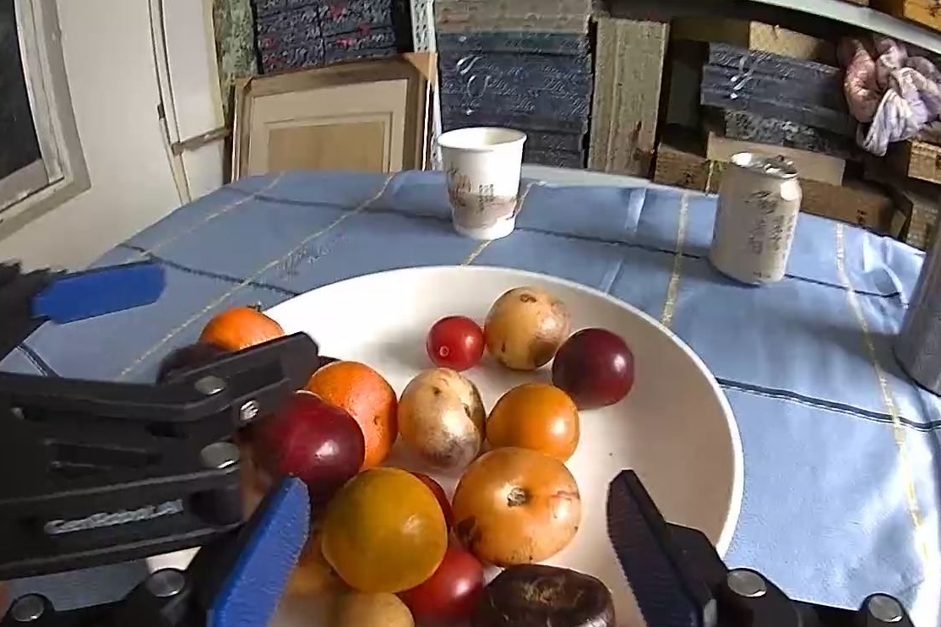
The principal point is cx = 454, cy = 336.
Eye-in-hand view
Tell me the coordinates of the paper cup in the camera's frame of reference, where the axes are x right, y down, z forward, in cm.
Answer: [1.7, -14.6, 39.2]
